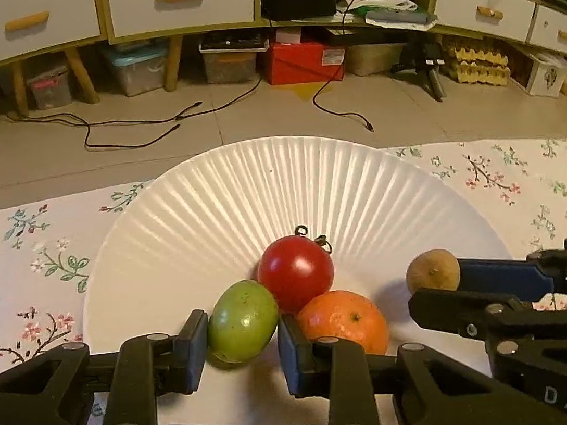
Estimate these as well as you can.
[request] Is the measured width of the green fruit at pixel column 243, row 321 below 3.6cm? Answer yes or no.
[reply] Yes.
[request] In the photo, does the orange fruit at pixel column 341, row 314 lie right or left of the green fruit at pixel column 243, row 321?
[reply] Right.
